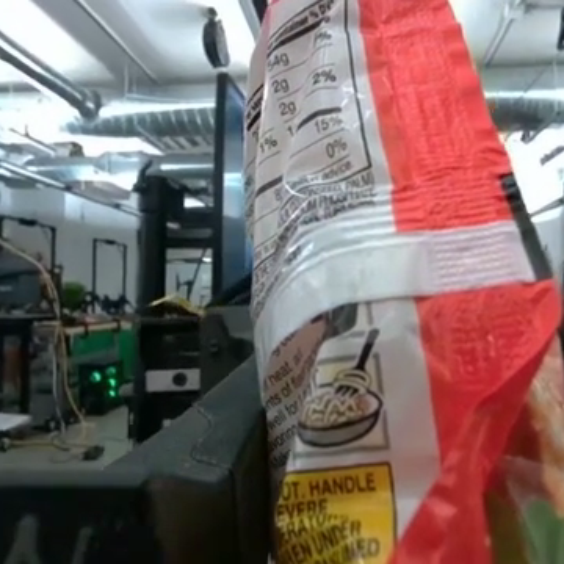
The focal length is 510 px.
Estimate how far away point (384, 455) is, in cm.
6.2
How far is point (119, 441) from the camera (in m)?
3.85
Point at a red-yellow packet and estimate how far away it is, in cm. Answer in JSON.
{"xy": [426, 464], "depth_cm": 6.1}
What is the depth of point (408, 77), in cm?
8.2
